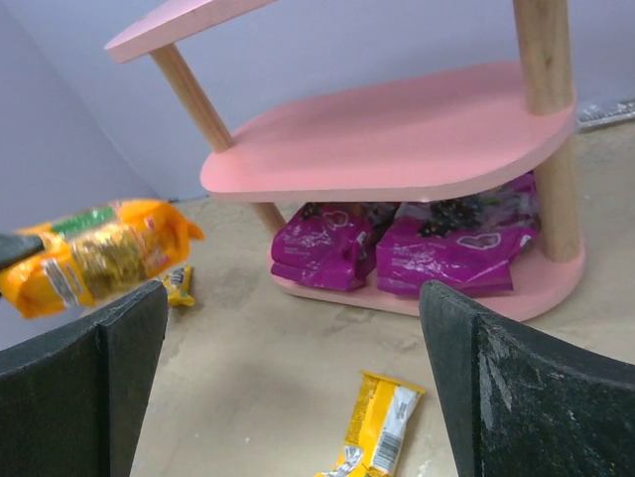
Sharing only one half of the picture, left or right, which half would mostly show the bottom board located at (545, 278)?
right
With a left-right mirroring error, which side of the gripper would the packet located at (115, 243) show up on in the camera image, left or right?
right
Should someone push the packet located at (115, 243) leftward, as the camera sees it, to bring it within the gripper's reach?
no
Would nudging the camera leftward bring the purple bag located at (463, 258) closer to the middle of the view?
no
